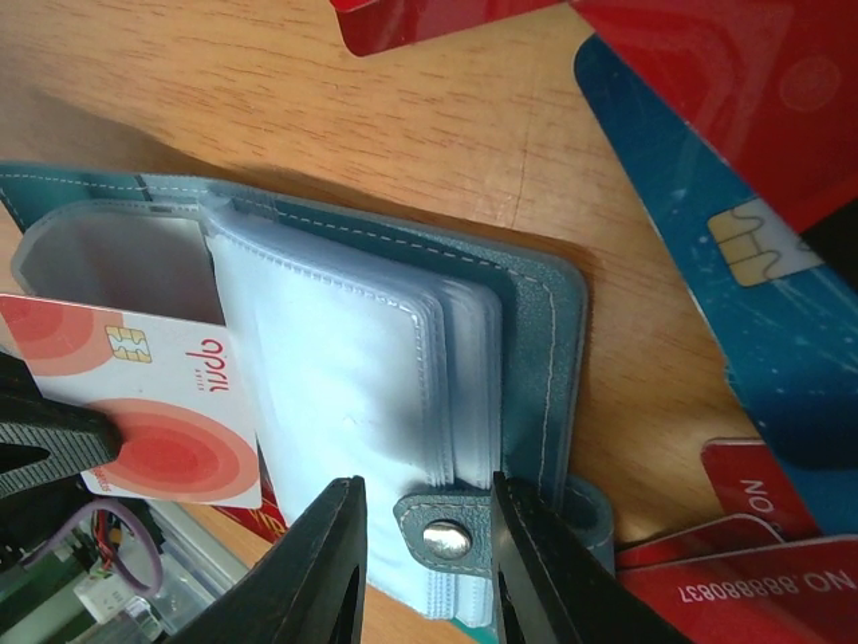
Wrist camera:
Which side should I shove the red credit card at pixel (748,482) from, left or right, so it slides out of the frame across the more distant side edge? Format: JSON

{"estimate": "right"}

Taking x to grow rightward, would the offset dx = x_centre - x_object for the red credit card at pixel (748,482) be negative or positive? Format: JSON

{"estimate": "negative"}

